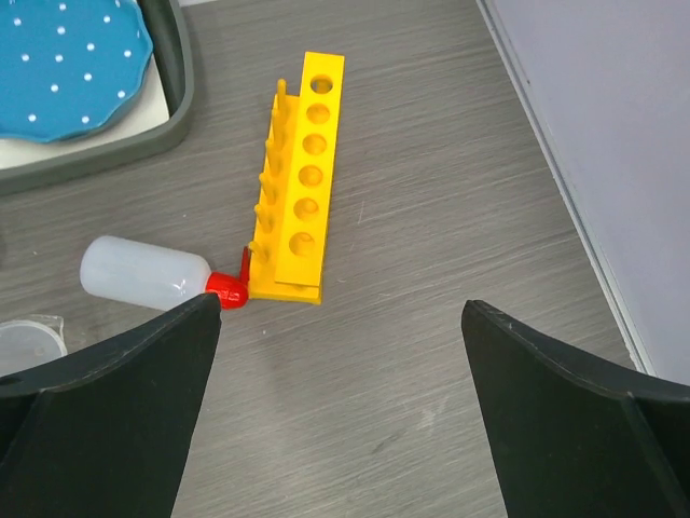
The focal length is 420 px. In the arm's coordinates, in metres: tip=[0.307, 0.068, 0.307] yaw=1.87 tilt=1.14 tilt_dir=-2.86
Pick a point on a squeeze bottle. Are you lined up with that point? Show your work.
Squeeze bottle: at (146, 273)
Spot straight below the gripper: (328, 351)
Gap right in the picture ≈ -0.169 m
Gap up in the picture ≈ 0.064 m
Picture right, in the arm's axes = (cos(yaw), sin(yaw)) = (cos(1.87), sin(1.87)) = (-0.295, 0.956)
Picture up, in the arm's axes = (-sin(yaw), cos(yaw)) = (-0.956, -0.295)
Move = gap right × picture right + gap up × picture up = -0.169 × (-0.295, 0.956) + 0.064 × (-0.956, -0.295) = (-0.011, -0.180) m
Target = tip + move = (0.307, 0.068) + (-0.011, -0.180) = (0.296, -0.112) m
Distance to move = √((-0.011)² + (-0.180)²) = 0.180 m
Lined up (within 0.02 m)? 0.180 ≥ 0.02, so no
